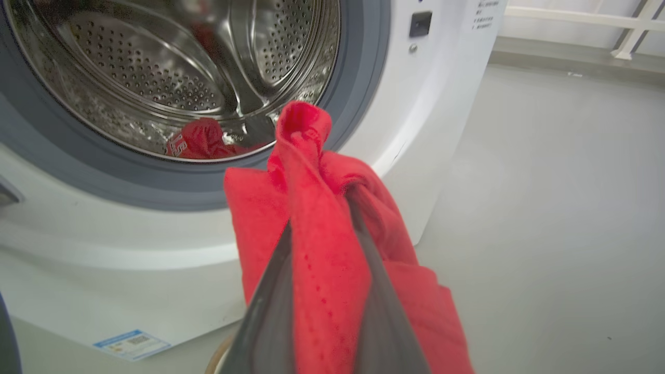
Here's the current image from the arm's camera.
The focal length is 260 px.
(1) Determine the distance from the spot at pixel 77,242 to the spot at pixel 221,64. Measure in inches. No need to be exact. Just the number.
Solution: 17
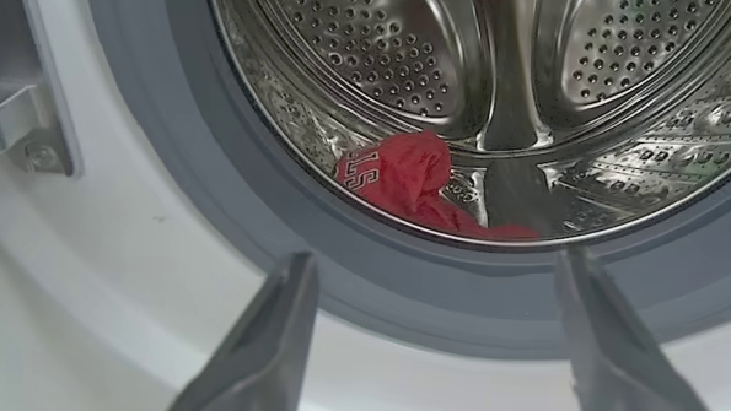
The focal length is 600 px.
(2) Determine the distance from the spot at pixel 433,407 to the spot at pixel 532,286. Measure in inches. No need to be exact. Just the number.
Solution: 4
